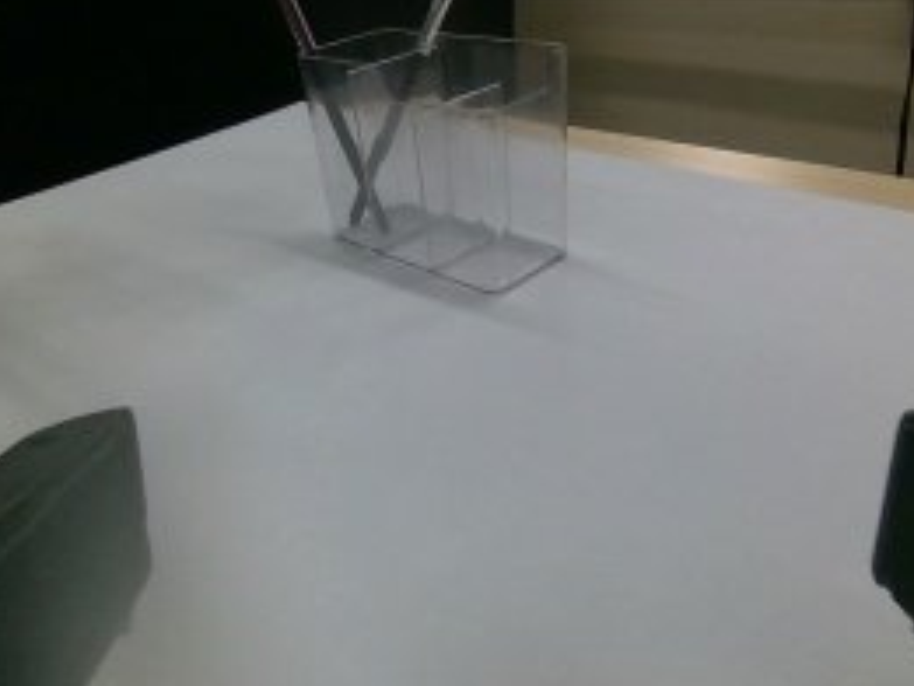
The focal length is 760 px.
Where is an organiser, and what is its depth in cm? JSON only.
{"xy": [442, 152], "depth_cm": 33.2}
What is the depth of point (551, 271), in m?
0.372
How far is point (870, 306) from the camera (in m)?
0.316
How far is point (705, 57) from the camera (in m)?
1.470
